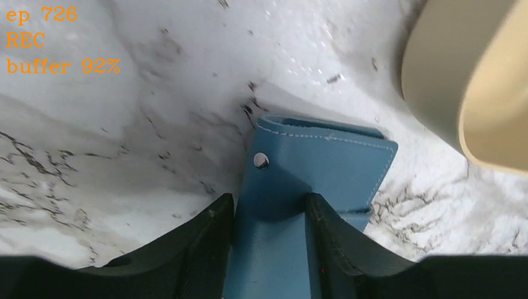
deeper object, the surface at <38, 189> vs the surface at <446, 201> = surface at <446, 201>
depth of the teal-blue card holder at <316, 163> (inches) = 5
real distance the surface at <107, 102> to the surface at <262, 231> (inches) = 3
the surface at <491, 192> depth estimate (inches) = 9
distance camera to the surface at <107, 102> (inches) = 5
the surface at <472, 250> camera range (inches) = 10
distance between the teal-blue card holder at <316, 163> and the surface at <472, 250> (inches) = 8
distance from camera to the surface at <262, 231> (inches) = 6
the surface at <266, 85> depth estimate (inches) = 5
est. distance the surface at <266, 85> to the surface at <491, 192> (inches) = 7
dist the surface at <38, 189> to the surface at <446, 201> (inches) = 9
